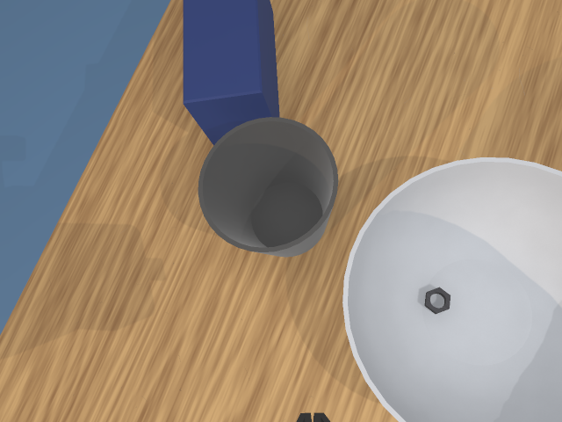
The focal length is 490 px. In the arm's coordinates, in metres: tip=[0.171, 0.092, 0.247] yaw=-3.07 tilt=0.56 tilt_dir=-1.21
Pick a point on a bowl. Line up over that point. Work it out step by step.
Bowl: pixel (489, 282)
Where the gripper would land: (346, 379)
Gap right in the picture ≈ 0.104 m
Gap up in the picture ≈ 0.067 m
Picture right, in the arm's axes = (cos(yaw), sin(yaw)) = (cos(-3.07), sin(-3.07)) = (-0.997, -0.072)
Picture up, in the arm's axes = (-sin(yaw), cos(yaw)) = (0.072, -0.997)
Move = gap right * picture right + gap up * picture up = 0.104 * (-0.997, -0.072) + 0.067 * (0.072, -0.997) = (-0.099, -0.074) m
New position = tip + move = (0.171, 0.092) + (-0.099, -0.074) = (0.072, 0.018) m
Length of the move = sqrt((-0.099)^2 + (-0.074)^2) = 0.124 m
Lined up already (within 0.02 m)? 0.124 >= 0.02, so no
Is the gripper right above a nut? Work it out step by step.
Nut: pixel (443, 294)
Where the gripper would land: (346, 379)
Gap right in the picture ≈ 0.070 m
Gap up in the picture ≈ 0.057 m
Picture right, in the arm's axes = (cos(yaw), sin(yaw)) = (cos(-3.07), sin(-3.07)) = (-0.997, -0.072)
Picture up, in the arm's axes = (-sin(yaw), cos(yaw)) = (0.072, -0.997)
Move = gap right * picture right + gap up * picture up = 0.070 * (-0.997, -0.072) + 0.057 * (0.072, -0.997) = (-0.066, -0.062) m
New position = tip + move = (0.171, 0.092) + (-0.066, -0.062) = (0.105, 0.030) m
Length of the move = sqrt((-0.066)^2 + (-0.062)^2) = 0.091 m
Lined up (within 0.02 m)? 0.091 >= 0.02, so no
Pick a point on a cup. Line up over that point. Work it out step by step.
Cup: pixel (269, 186)
Where the gripper would land: (346, 379)
Gap right in the picture ≈ -0.056 m
Gap up in the picture ≈ 0.147 m
Picture right, in the arm's axes = (cos(yaw), sin(yaw)) = (cos(-3.07), sin(-3.07)) = (-0.997, -0.072)
Picture up, in the arm's axes = (-sin(yaw), cos(yaw)) = (0.072, -0.997)
Move = gap right * picture right + gap up * picture up = -0.056 * (-0.997, -0.072) + 0.147 * (0.072, -0.997) = (0.066, -0.143) m
New position = tip + move = (0.171, 0.092) + (0.066, -0.143) = (0.237, -0.051) m
Length of the move = sqrt(0.066^2 + (-0.143)^2) = 0.157 m
Lined up already (within 0.02 m)? 0.157 >= 0.02, so no
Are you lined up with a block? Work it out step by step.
Block: pixel (228, 63)
Where the gripper would land: (346, 379)
Gap right in the picture ≈ -0.071 m
Gap up in the picture ≈ 0.214 m
Picture right, in the arm's axes = (cos(yaw), sin(yaw)) = (cos(-3.07), sin(-3.07)) = (-0.997, -0.072)
Picture up, in the arm's axes = (-sin(yaw), cos(yaw)) = (0.072, -0.997)
Move = gap right * picture right + gap up * picture up = -0.071 * (-0.997, -0.072) + 0.214 * (0.072, -0.997) = (0.086, -0.208) m
New position = tip + move = (0.171, 0.092) + (0.086, -0.208) = (0.257, -0.116) m
Length of the move = sqrt(0.086^2 + (-0.208)^2) = 0.225 m
Lined up (within 0.02 m)? 0.225 >= 0.02, so no
